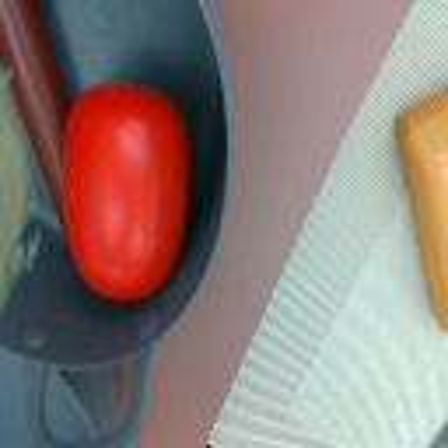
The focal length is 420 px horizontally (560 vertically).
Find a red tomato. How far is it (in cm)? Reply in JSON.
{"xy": [127, 169], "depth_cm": 15.1}
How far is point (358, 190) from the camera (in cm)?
24.9
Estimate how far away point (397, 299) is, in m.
0.279
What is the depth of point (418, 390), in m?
0.304
